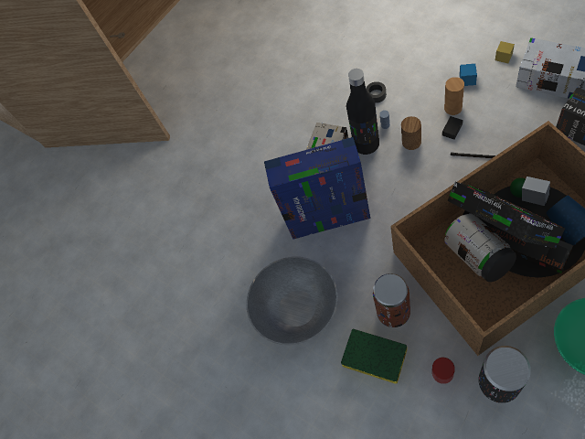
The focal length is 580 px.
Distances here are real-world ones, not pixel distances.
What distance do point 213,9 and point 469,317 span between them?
1.120 metres

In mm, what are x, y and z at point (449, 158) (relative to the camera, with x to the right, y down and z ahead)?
(343, -133, 1249)

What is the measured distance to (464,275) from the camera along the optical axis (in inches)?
43.97

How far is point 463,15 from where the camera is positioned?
1.433 metres

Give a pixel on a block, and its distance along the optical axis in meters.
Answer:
(452, 127), 1.265 meters

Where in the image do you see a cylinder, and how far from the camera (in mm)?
(443, 370), 1010 mm

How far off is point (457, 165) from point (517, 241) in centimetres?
24.4

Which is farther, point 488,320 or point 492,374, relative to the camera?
point 488,320

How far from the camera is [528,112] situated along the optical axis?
4.147ft

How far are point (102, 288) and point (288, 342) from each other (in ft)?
1.469

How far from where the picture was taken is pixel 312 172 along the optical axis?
1044 millimetres

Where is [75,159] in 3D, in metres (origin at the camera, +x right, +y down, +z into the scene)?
(-0.533, -0.147, 1.459)

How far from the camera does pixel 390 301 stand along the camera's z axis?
0.996 m

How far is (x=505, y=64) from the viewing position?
4.387ft

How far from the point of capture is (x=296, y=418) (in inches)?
41.76

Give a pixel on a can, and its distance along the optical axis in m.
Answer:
[504, 374], 0.917 m

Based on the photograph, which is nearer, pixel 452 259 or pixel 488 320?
pixel 488 320

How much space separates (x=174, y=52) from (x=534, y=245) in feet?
3.434

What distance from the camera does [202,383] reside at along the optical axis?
1128mm

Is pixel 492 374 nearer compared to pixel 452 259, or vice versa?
pixel 492 374
